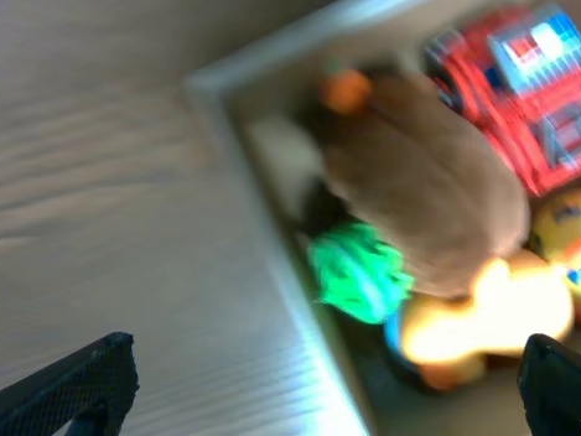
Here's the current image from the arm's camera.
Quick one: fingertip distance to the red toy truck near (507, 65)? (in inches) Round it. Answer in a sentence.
The Euclidean distance from the gripper fingertips to the red toy truck is 6 inches.
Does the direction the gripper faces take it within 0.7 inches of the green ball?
No.
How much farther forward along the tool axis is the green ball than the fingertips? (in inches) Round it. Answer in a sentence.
The approach-axis offset between the TCP and the green ball is 3 inches.
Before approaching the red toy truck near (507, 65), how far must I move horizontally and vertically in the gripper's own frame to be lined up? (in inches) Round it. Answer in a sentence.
The in-plane displacement from the gripper axis to the red toy truck near (507, 65) amounts to 3 inches to the right and 2 inches up.
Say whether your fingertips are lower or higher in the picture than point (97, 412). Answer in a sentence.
The fingertips are higher in the picture.
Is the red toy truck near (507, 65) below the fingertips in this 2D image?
No.
